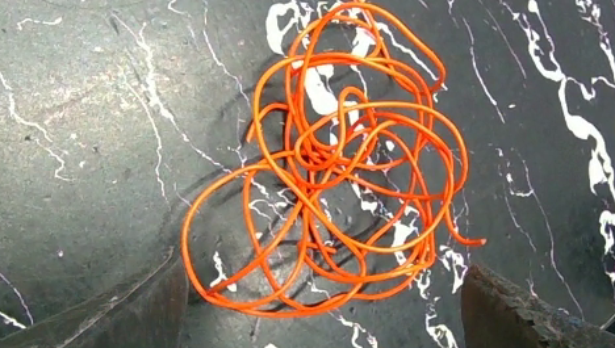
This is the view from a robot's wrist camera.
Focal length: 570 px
Work out whether the surface at (254, 344) or the surface at (179, 300) is the more distant one. Tell me briefly.
=> The surface at (254, 344) is further.
Need to know the nearer one: the surface at (46, 72) or the surface at (291, 40). Tell me briefly.
=> That's the surface at (46, 72).
Tell me the distance from the camera to the surface at (118, 265). A rough figure will do. Tell me briefly.
=> About 19 cm from the camera.
How far away does the surface at (597, 88) sit from the point where this was shot? A rough figure will do. Tell me briefly.
=> Its depth is about 32 cm.
How much distance lies between the surface at (254, 344) and the surface at (118, 265), point to point? A rough figure will do. Tell me briefly.
=> Approximately 6 cm.
How far is the surface at (291, 40) away from the surface at (321, 280)? A rough figure will do. Tell me briefly.
=> Best guess: 10 cm.
What's the range from the camera to the surface at (321, 280)? A rough figure will do. Tell me briefly.
=> Its depth is about 22 cm.
